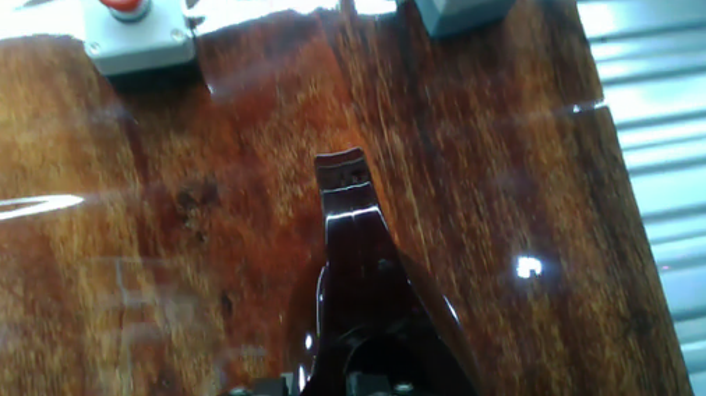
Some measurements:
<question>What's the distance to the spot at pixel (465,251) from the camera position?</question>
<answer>Approximately 49.8cm.</answer>
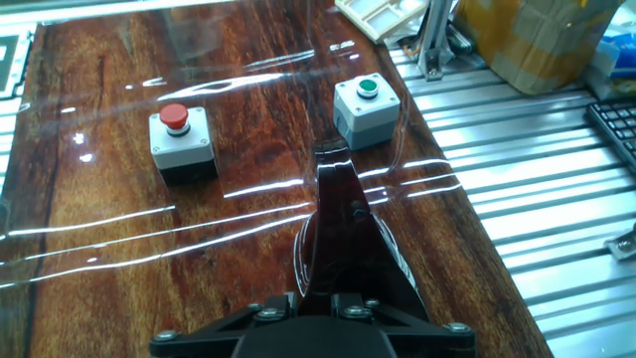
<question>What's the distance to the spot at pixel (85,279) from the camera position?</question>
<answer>Approximately 52.5cm.</answer>
